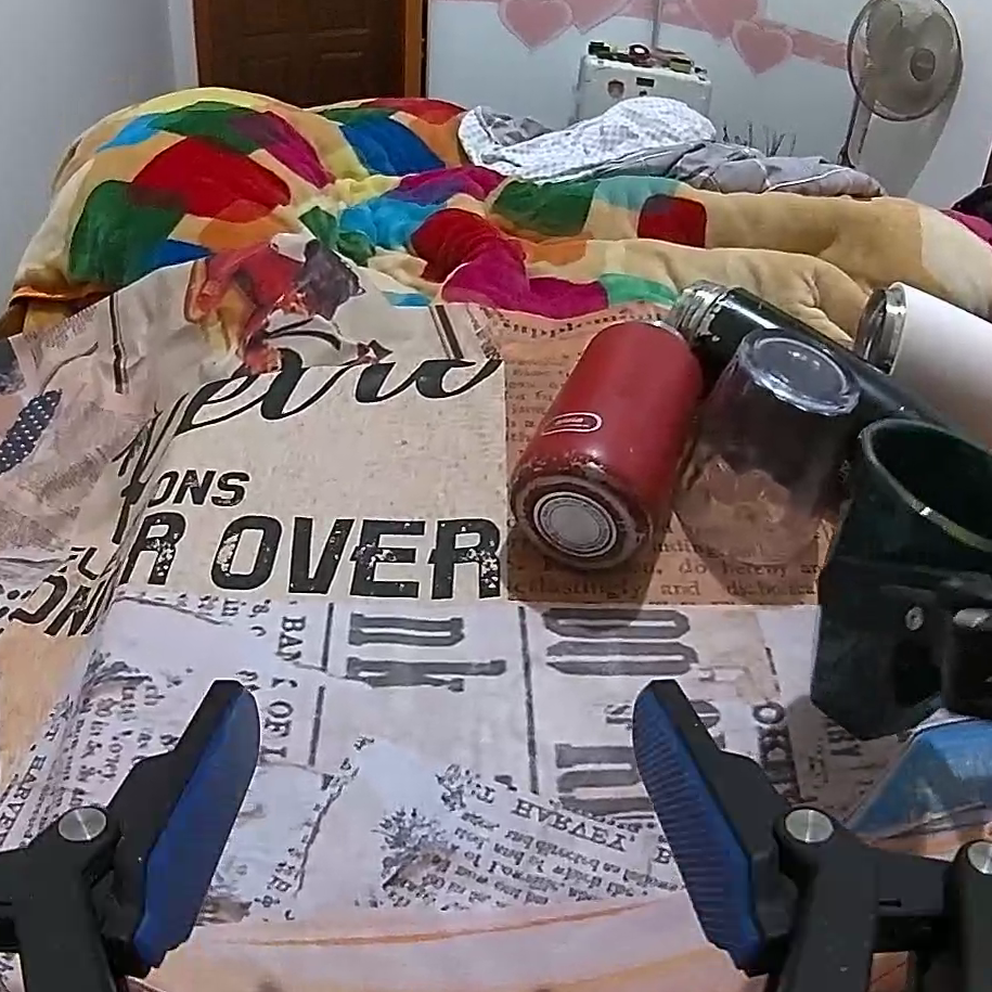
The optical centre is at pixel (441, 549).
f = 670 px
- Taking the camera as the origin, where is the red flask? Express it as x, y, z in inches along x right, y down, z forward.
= (2.0, -0.5, 9.1)
